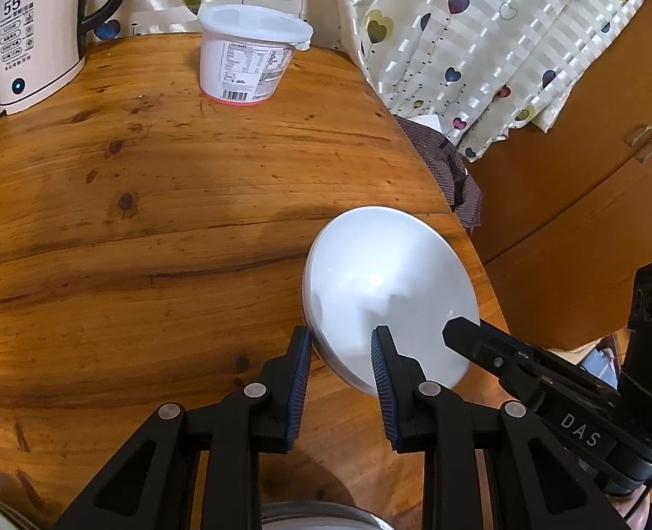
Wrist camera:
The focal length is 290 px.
The distance between the camera and pixel column 529, row 88 comes out to 50.8 cm.
The segment joining pixel column 529, row 88 and pixel column 403, row 91 has a length of 36.0 cm.
The camera sees pixel column 471, row 58 at a depth of 53.4 cm.
The distance between the lens and pixel column 237, row 235 is 19.3 cm.
Relative to the camera, pixel column 379, row 476 sits at a depth of 15.2 cm.
Between pixel column 407, row 304 and pixel column 403, row 91, the more distant from the lens is pixel column 403, row 91.
From pixel column 379, row 476 to pixel column 407, row 304 it is 12.0 cm.
